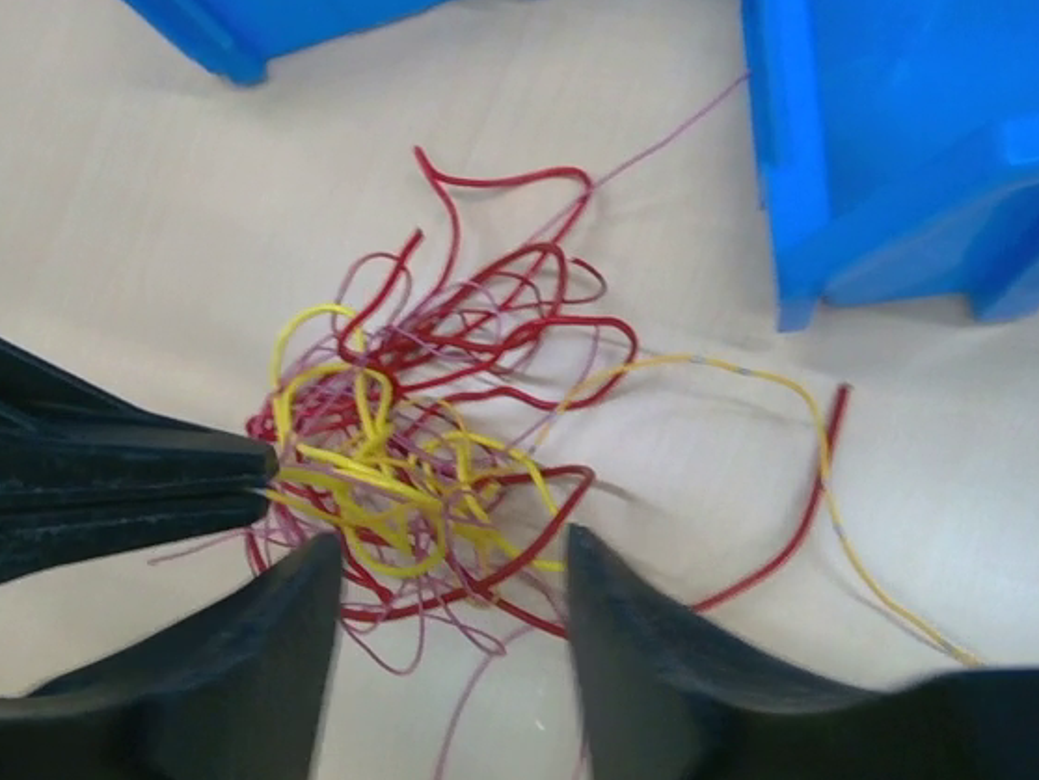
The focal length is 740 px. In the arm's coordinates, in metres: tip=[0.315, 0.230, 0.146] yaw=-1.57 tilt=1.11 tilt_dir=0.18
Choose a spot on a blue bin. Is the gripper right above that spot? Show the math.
Blue bin: at (911, 118)
Where the gripper would land: (583, 567)
Error right in the picture ≈ 0.118 m
Error up in the picture ≈ 0.142 m
Picture right, in the arm's axes = (cos(yaw), sin(yaw)) = (cos(-1.57), sin(-1.57)) = (0.001, -1.000)
Picture up, in the arm's axes = (-sin(yaw), cos(yaw)) = (1.000, 0.001)
Move = error right * picture right + error up * picture up = 0.118 * (0.001, -1.000) + 0.142 * (1.000, 0.001) = (0.142, -0.118) m
New position = tip + move = (0.315, 0.230) + (0.142, -0.118) = (0.457, 0.112) m
Distance to move = sqrt(0.142^2 + (-0.118)^2) = 0.185 m
Lined up (within 0.02 m)? 0.185 >= 0.02, so no
